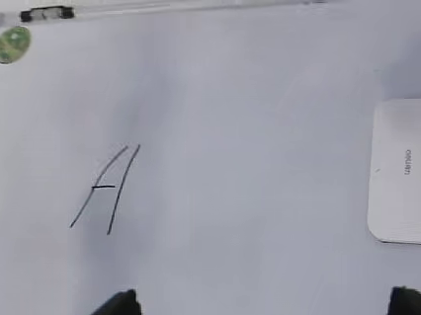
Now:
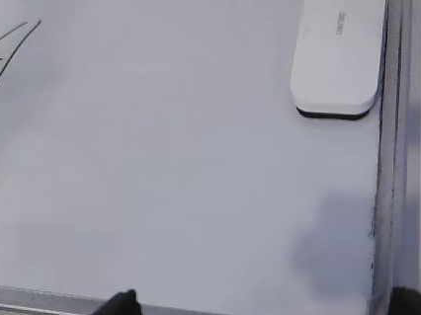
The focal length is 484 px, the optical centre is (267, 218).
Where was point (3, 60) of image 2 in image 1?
[116, 188]
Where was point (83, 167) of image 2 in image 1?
[200, 293]
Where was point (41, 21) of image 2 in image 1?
[140, 145]
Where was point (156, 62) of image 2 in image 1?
[245, 186]
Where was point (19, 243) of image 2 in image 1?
out of view
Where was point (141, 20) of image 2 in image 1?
[226, 141]
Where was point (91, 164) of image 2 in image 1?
[206, 290]
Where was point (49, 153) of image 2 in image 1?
[171, 280]
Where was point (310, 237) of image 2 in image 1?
out of view
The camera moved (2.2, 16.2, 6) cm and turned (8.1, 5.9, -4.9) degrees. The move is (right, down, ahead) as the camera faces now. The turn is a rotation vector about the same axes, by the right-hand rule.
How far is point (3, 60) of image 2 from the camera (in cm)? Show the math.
In image 1: (116, 188)
Lens distortion: small
Corrected for the turn = (116, 188) rotated by (-8.1, -5.9, 4.9) degrees = (60, 241)
Shift in y = 241 − 60 = 181 px
Pixels from centre = 241 − 218 = 23 px
Depth = (focal length × move down − pixels from centre × move ahead) ÷ shift = (484 × 16.2 − 23 × 6) ÷ 181 = (7840.8 − 138) ÷ 181 = 7702.8 ÷ 181 = 42.6 cm
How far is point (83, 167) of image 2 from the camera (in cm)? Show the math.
In image 1: (200, 293)
Lens distortion: small
Corrected for the turn = (200, 293) rotated by (-8.1, -5.9, 4.9) degrees = (136, 359)
Shift in y = 359 − 167 = 192 px
Pixels from centre = 359 − 218 = 141 px
Depth = (focal length × move down − pixels from centre × move ahead) ÷ shift = (484 × 16.2 − 141 × 6) ÷ 192 = (7840.8 − 846) ÷ 192 = 6994.8 ÷ 192 = 36.4 cm
